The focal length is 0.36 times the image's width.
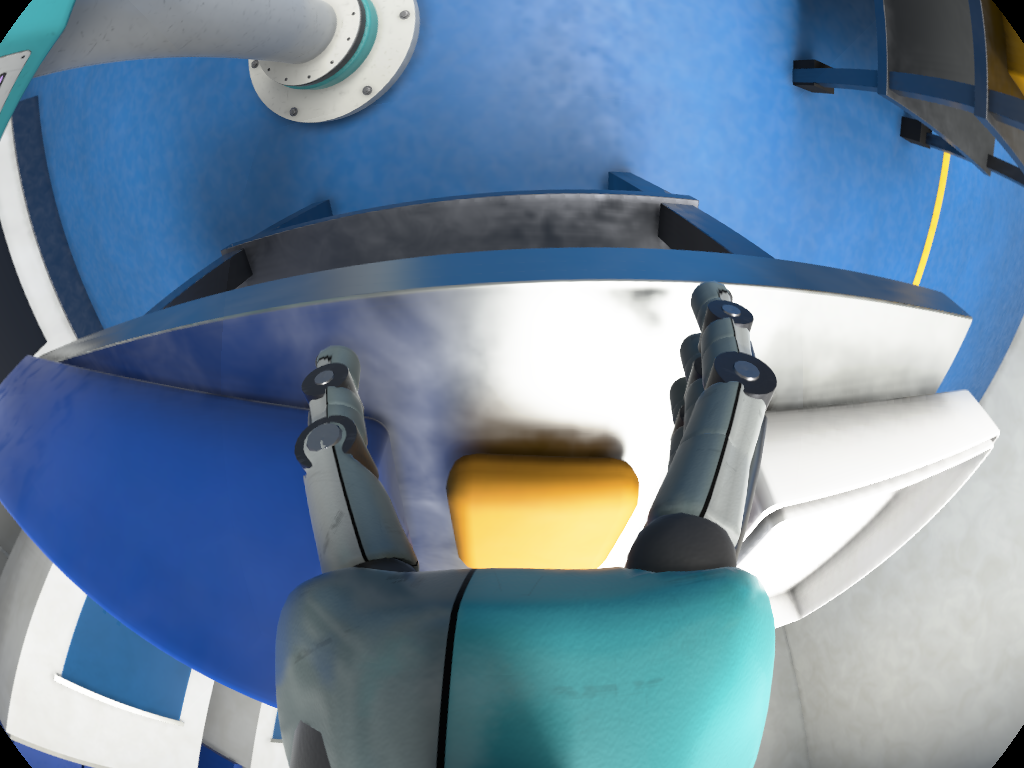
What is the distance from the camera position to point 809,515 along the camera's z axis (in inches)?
4.96

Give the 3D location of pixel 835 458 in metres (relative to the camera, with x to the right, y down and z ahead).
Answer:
(0.164, 0.038, 0.135)

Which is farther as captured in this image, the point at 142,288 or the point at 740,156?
the point at 142,288

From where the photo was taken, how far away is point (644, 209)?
522mm

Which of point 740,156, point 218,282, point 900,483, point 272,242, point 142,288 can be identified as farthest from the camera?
point 142,288

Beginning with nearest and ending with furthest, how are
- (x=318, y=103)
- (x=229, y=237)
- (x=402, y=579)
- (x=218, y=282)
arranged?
(x=402, y=579), (x=218, y=282), (x=318, y=103), (x=229, y=237)

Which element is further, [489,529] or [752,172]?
[752,172]

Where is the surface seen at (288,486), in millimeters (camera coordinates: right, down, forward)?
(-96, 44, 136)

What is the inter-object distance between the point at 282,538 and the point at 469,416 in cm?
10.1

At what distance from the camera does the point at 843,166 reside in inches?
26.90

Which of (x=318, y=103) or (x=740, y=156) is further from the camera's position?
(x=740, y=156)

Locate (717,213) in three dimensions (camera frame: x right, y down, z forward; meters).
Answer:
(0.582, -0.483, 0.862)

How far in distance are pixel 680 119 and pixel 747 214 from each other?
34.4 centimetres

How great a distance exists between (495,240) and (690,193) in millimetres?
645

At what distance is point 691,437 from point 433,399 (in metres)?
0.13

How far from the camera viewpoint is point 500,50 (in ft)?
2.06

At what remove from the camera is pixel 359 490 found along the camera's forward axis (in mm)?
72

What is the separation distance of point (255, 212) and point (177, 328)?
3.495ft

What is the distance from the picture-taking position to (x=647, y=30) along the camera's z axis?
0.56 meters

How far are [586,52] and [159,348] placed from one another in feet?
3.22

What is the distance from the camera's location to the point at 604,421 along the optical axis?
17.6 cm

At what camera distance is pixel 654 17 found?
1.752 feet

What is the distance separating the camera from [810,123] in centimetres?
63.0
